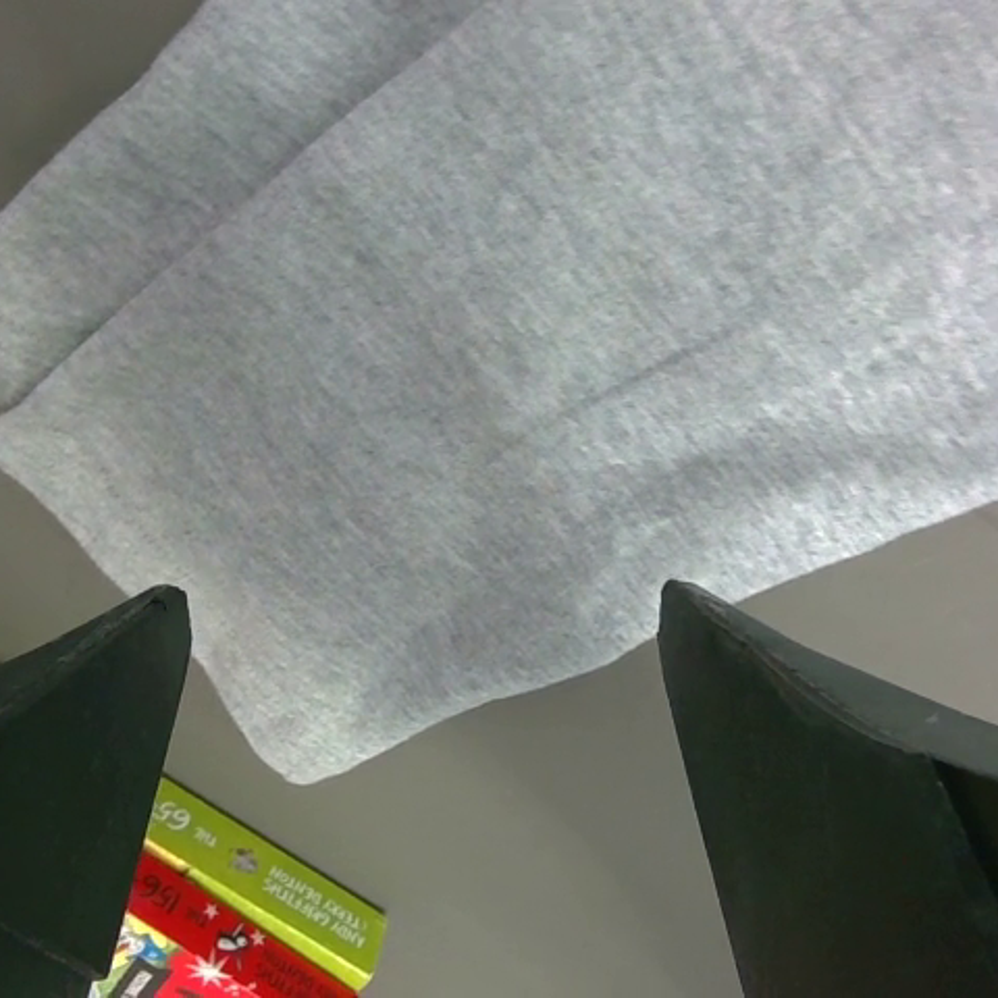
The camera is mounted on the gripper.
How far past the fingertips, in the pointing direction, is the grey cloth at (649, 292)?
Answer:
6.2 cm.
The grey cloth at (649, 292), left of the hand or right of it?
Answer:
Right.
